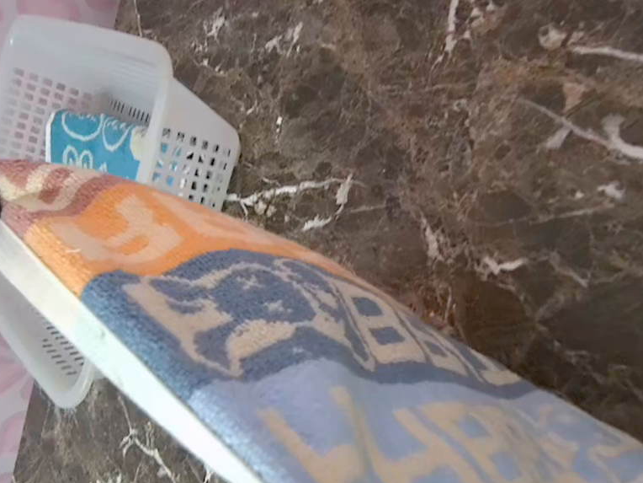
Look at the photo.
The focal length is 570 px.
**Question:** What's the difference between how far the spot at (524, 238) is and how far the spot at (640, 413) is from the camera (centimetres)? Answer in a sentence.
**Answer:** Seen from the camera, the spot at (524, 238) lies further off than the spot at (640, 413) by about 5.1 cm.

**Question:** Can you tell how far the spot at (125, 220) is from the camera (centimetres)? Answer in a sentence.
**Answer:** The z-distance from the camera to the spot at (125, 220) is 21.1 cm.

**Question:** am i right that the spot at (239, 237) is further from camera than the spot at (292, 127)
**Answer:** no

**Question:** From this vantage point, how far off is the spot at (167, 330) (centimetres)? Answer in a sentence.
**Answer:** By my estimate, the spot at (167, 330) is 14.1 cm from the camera.

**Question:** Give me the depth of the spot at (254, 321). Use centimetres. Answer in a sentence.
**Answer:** The range from the camera to the spot at (254, 321) is 15.4 cm.

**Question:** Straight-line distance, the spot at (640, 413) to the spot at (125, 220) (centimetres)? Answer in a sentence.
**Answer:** distance from the spot at (640, 413) to the spot at (125, 220) is roughly 24.6 cm

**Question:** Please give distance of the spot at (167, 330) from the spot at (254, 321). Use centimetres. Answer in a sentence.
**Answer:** A string stretched from the spot at (167, 330) to the spot at (254, 321) would measure 2.4 cm.

